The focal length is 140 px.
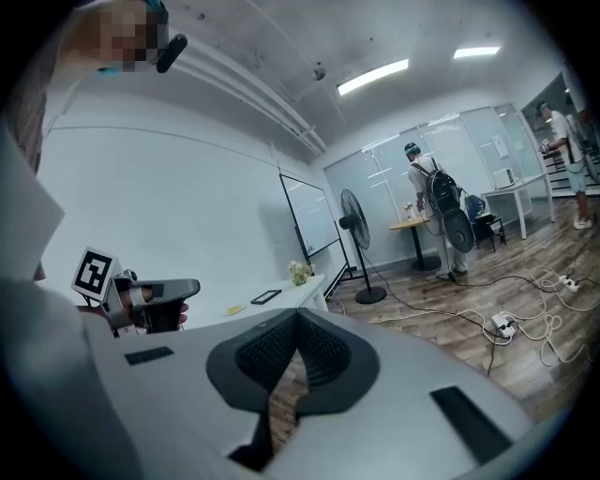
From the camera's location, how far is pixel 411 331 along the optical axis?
860 mm

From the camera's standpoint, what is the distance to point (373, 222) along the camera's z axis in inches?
105.12

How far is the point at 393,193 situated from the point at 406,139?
116.0 cm

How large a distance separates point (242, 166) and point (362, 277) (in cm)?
237.9

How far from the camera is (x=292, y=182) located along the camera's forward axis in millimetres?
1553

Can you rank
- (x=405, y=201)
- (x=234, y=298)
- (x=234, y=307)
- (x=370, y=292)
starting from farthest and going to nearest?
(x=405, y=201) > (x=370, y=292) > (x=234, y=298) > (x=234, y=307)

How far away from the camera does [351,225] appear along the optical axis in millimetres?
1690

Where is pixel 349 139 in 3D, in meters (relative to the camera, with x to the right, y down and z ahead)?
(1.057, -2.080, 2.629)

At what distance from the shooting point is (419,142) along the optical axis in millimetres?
1953

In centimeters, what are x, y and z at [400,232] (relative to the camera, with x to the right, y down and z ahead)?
(196.0, -5.4, 243.2)

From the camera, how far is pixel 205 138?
1.068 metres

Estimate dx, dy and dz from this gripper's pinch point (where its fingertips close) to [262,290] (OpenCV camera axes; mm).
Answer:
(-263, 333, 846)

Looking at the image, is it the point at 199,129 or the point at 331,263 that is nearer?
the point at 199,129

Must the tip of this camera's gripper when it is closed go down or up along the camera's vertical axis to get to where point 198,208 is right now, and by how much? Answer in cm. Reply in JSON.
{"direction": "up", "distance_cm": 25.1}

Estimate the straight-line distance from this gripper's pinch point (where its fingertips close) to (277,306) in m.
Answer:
0.573

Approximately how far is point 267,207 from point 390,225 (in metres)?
2.348

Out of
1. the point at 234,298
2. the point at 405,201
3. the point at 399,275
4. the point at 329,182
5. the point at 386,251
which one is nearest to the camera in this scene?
the point at 234,298

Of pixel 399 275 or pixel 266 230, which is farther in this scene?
pixel 399 275

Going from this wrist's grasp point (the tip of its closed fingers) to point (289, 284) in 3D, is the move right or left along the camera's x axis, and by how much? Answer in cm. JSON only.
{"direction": "left", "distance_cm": 6.4}

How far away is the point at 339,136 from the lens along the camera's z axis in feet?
8.875

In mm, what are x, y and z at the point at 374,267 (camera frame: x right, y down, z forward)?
(1519, 652, 2672)

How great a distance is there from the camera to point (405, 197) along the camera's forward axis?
2296 mm

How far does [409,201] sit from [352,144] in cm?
162.4

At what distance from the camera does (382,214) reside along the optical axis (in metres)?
2.567

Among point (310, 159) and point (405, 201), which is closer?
point (405, 201)

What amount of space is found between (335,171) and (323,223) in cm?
163.2

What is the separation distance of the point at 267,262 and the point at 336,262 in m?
1.752
